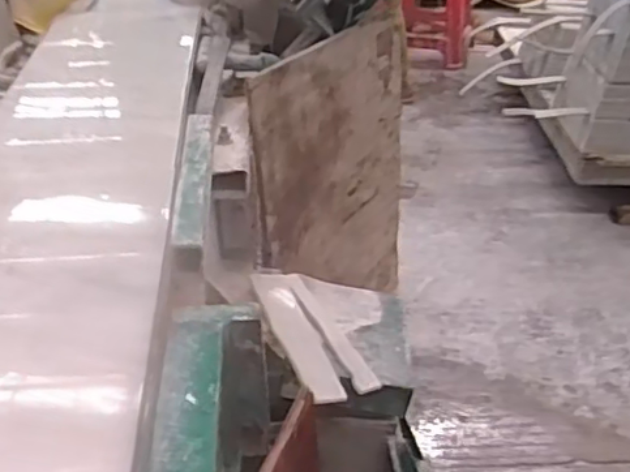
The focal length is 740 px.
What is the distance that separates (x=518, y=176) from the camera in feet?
8.20

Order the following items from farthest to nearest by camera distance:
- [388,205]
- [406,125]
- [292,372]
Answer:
[406,125] → [388,205] → [292,372]

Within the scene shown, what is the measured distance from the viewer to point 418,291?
6.497 feet

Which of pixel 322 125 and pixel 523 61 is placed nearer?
pixel 322 125

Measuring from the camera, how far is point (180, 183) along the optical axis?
1028 mm

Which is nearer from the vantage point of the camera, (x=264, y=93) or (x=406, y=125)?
(x=264, y=93)

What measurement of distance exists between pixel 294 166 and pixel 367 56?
316mm

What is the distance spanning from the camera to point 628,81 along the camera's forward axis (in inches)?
78.84

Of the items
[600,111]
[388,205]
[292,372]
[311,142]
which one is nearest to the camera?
[292,372]

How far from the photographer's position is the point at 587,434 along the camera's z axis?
157.1 cm

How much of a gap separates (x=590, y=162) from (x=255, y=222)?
46.00 inches

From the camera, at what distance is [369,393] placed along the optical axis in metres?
1.22

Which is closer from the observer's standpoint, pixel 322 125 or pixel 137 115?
pixel 137 115

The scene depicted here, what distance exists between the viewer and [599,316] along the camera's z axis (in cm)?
191.2

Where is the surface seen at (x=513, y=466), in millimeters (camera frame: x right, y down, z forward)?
(410, 476, 1539)

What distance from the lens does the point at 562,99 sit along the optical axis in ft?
7.46

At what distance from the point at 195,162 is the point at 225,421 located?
1.231ft

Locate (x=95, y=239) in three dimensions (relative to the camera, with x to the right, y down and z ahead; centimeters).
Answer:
(-27.4, 0.4, 93.0)

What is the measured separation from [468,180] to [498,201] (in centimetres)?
17.9

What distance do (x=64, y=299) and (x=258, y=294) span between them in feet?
1.88

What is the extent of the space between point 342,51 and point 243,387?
78.3 cm

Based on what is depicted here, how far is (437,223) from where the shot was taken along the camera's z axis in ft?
7.47

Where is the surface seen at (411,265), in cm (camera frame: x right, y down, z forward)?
(26.9, 8.2, 207.4)
